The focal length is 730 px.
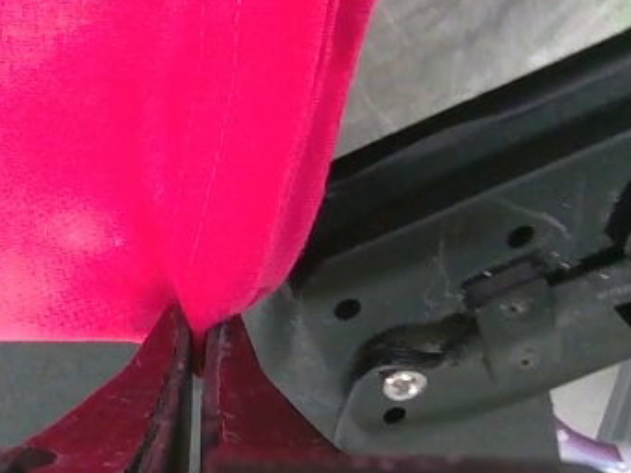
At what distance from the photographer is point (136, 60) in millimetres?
127

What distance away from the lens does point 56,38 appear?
122 mm

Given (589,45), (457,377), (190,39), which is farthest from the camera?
(457,377)

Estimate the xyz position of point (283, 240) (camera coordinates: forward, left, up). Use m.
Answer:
(0.143, 0.007, -0.001)

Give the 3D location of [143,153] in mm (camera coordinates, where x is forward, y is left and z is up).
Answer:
(134, 32, 16)

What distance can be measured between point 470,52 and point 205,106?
0.054m

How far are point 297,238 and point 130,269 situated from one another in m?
0.034

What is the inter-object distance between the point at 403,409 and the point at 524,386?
33mm

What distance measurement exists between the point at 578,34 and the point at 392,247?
5.6 cm

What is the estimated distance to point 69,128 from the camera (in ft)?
0.425

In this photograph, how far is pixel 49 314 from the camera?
0.473 ft

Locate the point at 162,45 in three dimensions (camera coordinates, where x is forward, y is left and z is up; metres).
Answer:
(0.126, 0.027, 0.034)

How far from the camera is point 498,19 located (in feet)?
0.472

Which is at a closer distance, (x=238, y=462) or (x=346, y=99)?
(x=238, y=462)

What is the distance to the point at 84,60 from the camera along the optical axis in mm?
125

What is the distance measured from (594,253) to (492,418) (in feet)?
0.197

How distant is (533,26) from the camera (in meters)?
0.147

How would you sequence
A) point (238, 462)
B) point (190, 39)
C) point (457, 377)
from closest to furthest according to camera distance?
point (238, 462)
point (190, 39)
point (457, 377)

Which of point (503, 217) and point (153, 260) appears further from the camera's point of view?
point (503, 217)

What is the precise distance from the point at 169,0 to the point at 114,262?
51 mm

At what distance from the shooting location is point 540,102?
0.508ft

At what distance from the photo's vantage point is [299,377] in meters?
0.179
